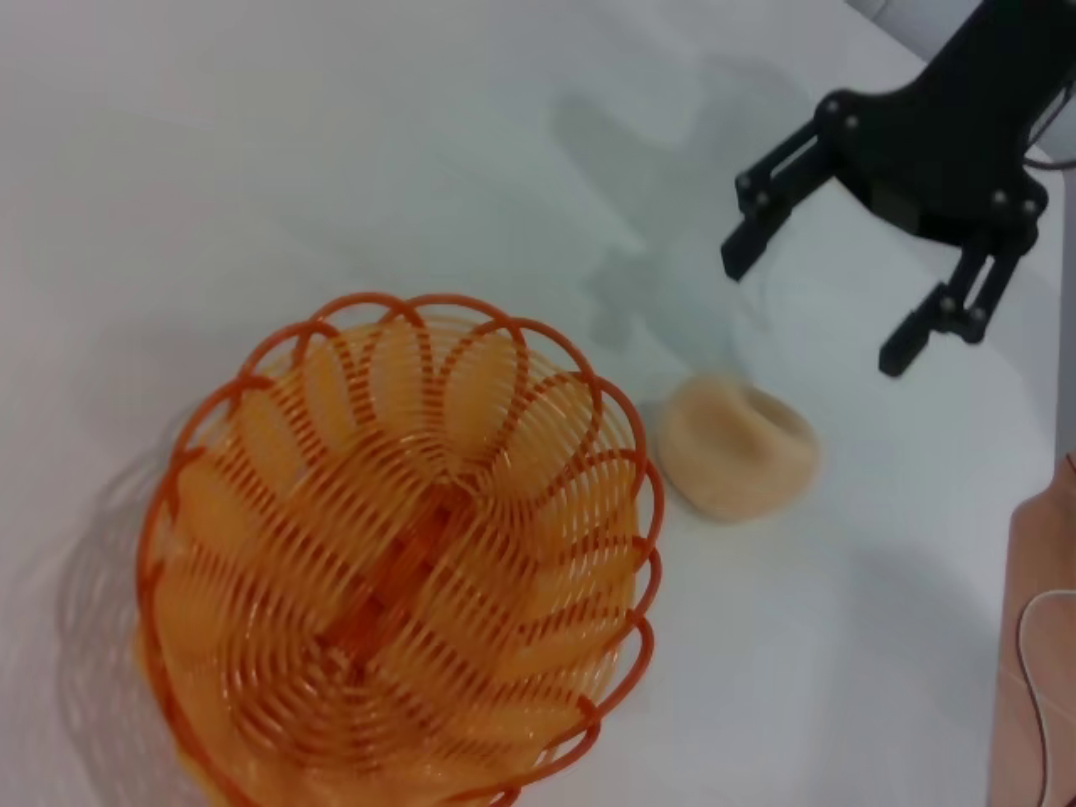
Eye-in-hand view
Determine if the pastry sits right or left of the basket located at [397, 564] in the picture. Right.
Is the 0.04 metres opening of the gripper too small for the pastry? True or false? True.
